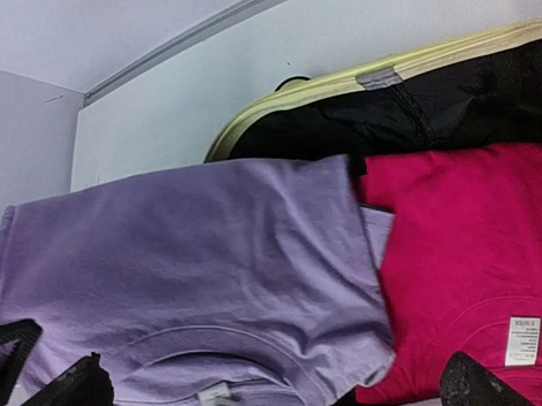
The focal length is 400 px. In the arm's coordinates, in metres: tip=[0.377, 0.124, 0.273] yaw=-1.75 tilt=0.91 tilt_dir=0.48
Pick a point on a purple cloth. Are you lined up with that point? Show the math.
Purple cloth: at (208, 275)
Going straight down, the gripper lands at: (467, 297)
Error right in the picture ≈ -0.164 m
Error up in the picture ≈ 0.026 m
Picture right, in the arm's axes = (cos(yaw), sin(yaw)) = (cos(-1.75), sin(-1.75)) = (-0.178, -0.984)
Picture up, in the arm's axes = (-sin(yaw), cos(yaw)) = (0.984, -0.178)
Move = error right × picture right + error up × picture up = -0.164 × (-0.178, -0.984) + 0.026 × (0.984, -0.178) = (0.055, 0.157) m
Target = tip + move = (0.377, 0.124) + (0.055, 0.157) = (0.432, 0.281) m
Distance to move = √(0.055² + 0.157²) = 0.166 m
Lined up (within 0.02 m)? 0.166 ≥ 0.02, so no
